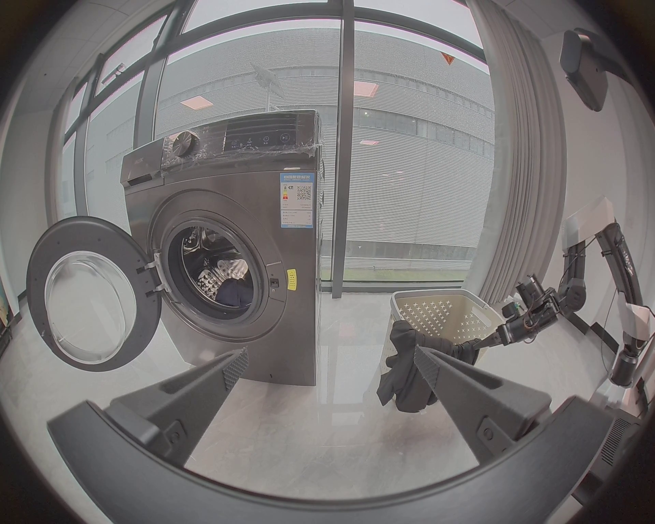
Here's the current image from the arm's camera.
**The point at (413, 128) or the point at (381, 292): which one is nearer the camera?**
The point at (413, 128).

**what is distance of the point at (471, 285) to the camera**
Roughly 42.5 inches.

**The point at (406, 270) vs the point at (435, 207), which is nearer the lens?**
The point at (435, 207).

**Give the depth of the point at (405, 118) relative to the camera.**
Roughly 33.6 inches.

